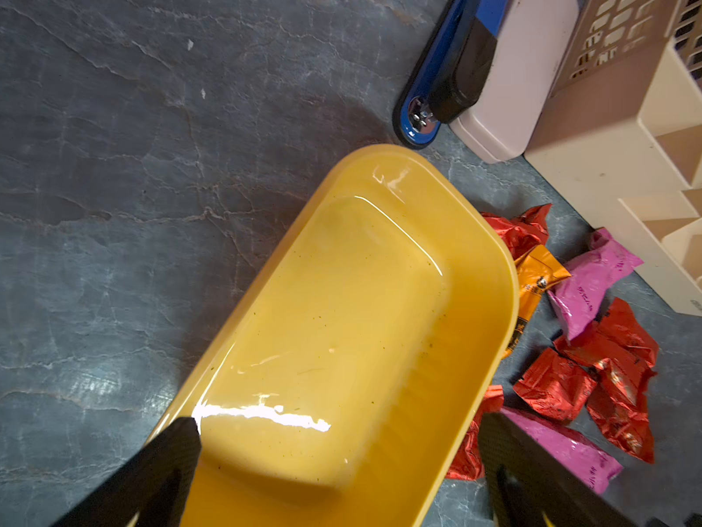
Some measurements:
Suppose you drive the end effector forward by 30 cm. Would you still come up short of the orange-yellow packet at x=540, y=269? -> no
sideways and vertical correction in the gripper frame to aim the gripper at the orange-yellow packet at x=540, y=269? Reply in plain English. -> Aligning the claw with the orange-yellow packet at x=540, y=269 in the tool frame takes 16.8 cm to the right and 2.9 cm down.
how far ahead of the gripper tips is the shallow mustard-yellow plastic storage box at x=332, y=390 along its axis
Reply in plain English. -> The along-axis distance from the fingertips to the shallow mustard-yellow plastic storage box at x=332, y=390 works out to 9.9 cm.
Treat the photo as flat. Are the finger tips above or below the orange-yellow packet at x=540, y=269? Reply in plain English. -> The finger tips appear below the orange-yellow packet at x=540, y=269 in the photo.
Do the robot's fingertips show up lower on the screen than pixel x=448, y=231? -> Yes.
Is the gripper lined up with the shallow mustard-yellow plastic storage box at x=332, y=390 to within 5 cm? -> no
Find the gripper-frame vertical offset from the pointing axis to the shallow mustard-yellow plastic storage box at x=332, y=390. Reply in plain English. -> The TCP, moving up or down in the gripper's frame to center on the shallow mustard-yellow plastic storage box at x=332, y=390, needs to go 9.8 cm down.
